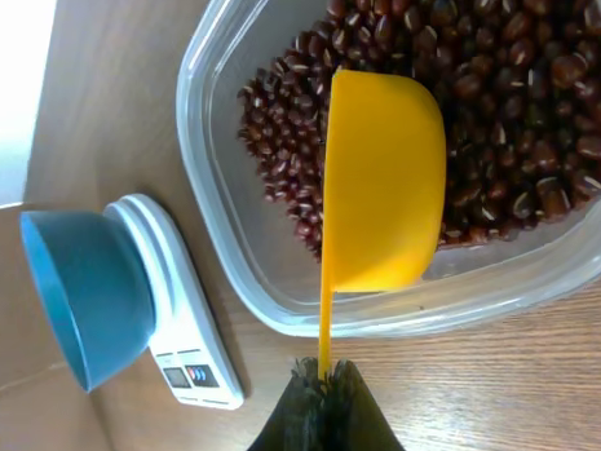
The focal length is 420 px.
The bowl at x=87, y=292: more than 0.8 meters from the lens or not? no
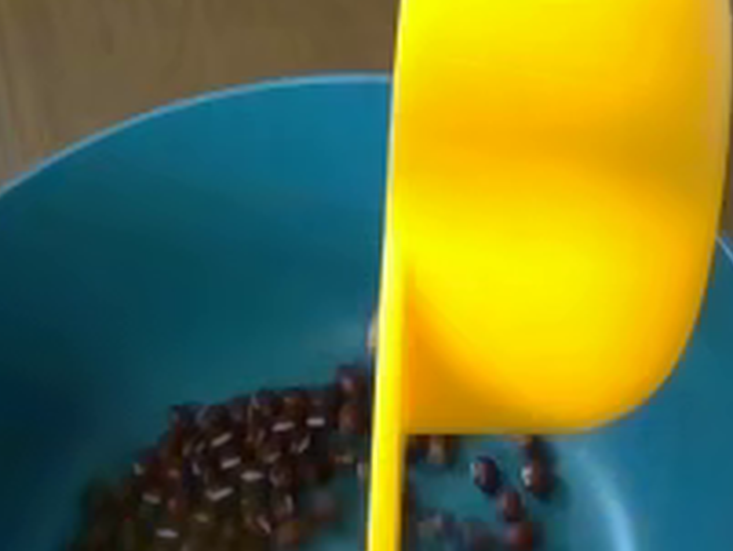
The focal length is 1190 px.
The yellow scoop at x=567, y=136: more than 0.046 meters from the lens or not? yes
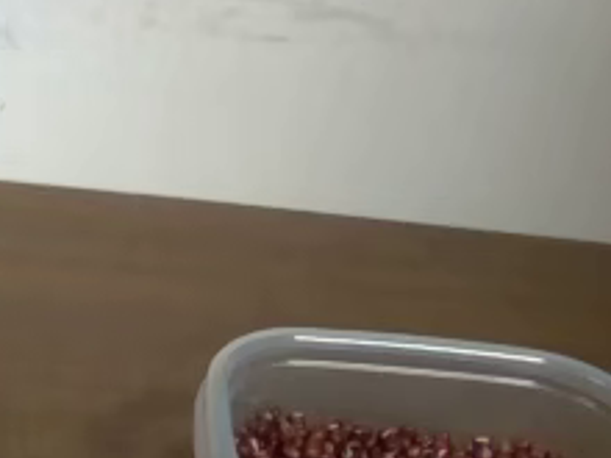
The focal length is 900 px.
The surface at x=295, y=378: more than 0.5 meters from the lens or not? no
